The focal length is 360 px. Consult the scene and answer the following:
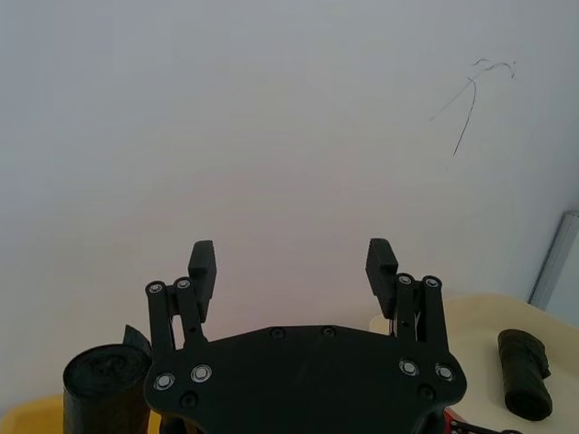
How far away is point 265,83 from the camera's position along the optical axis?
377 mm

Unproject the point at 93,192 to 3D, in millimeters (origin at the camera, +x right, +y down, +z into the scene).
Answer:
(-181, -23, 331)

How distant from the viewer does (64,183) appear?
31.8 centimetres

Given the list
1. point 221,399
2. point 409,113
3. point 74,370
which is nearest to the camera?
point 221,399

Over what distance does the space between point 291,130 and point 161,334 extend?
0.318m

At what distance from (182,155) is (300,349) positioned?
0.294 metres

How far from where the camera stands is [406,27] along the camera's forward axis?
0.440 metres

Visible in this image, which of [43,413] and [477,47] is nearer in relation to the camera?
[43,413]

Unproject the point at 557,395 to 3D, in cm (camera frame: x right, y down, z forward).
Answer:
(37.8, 25.2, 50.3)

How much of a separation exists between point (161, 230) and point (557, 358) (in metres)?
0.621

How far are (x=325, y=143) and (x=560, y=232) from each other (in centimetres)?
67.8

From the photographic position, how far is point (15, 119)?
0.288 m

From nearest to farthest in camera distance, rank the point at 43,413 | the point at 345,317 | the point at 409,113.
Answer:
1. the point at 43,413
2. the point at 409,113
3. the point at 345,317

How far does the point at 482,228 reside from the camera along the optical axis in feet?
2.147

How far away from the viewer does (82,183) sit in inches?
12.78

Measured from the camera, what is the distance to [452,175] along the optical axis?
0.570 m

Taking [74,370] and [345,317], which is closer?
[74,370]

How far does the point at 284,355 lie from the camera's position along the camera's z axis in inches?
4.07

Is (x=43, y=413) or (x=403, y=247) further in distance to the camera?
(x=403, y=247)

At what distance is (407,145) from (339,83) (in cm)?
14.6

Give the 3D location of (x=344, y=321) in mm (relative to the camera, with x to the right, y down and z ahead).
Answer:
(84, 160, 553)

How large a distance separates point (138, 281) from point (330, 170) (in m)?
0.256

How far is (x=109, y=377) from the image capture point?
0.670 feet
